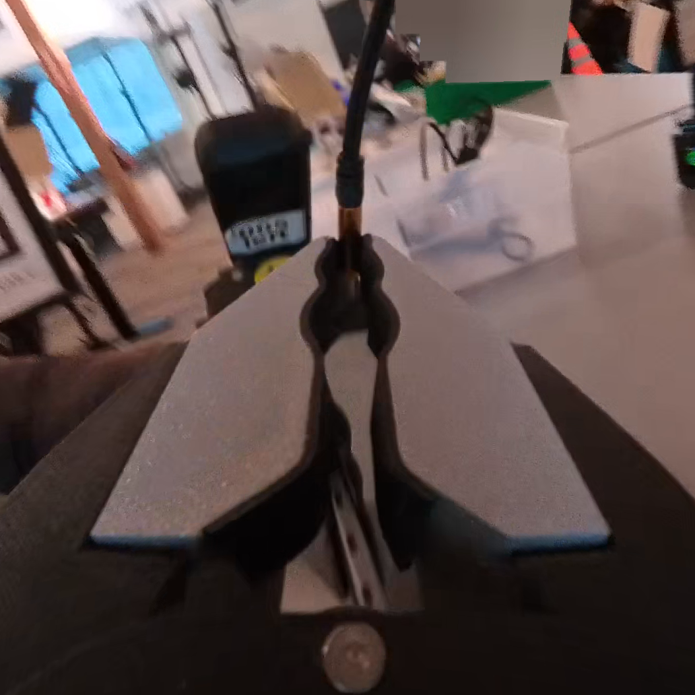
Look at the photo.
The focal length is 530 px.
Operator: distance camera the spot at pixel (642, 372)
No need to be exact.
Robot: ~29 cm
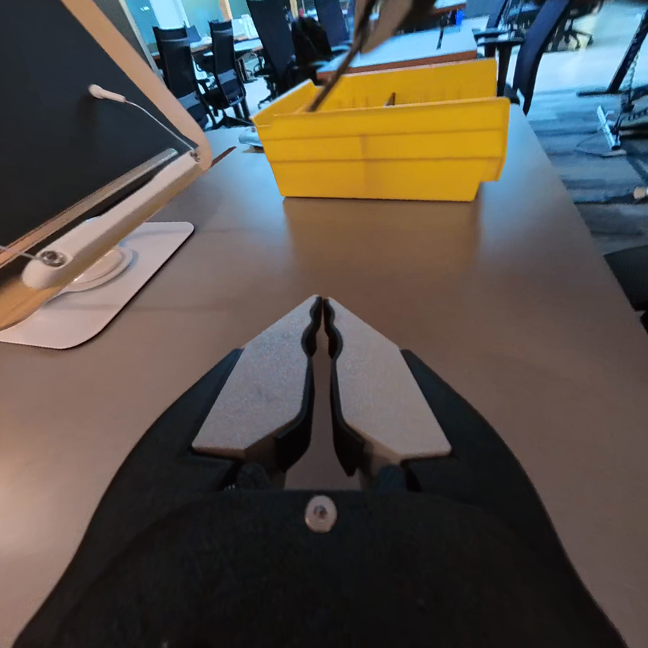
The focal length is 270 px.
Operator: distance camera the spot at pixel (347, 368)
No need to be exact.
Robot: ~9 cm
